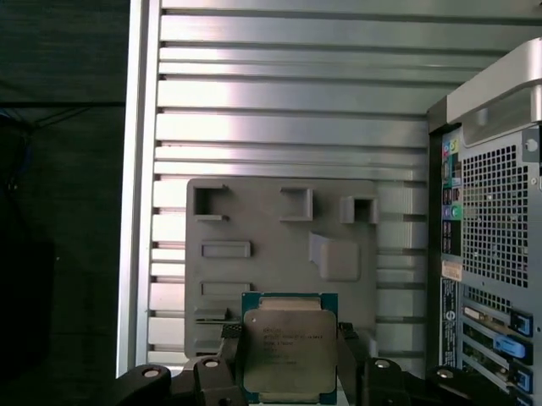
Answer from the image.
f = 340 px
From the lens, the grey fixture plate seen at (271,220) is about 0.39 meters away.
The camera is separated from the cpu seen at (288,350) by 0.15 meters.
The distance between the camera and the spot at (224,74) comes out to 0.40 meters.
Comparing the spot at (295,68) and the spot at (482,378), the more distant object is the spot at (295,68).
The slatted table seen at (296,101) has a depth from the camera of 0.40 meters.
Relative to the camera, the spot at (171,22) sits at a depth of 0.40 meters.
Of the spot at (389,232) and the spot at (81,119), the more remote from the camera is the spot at (81,119).
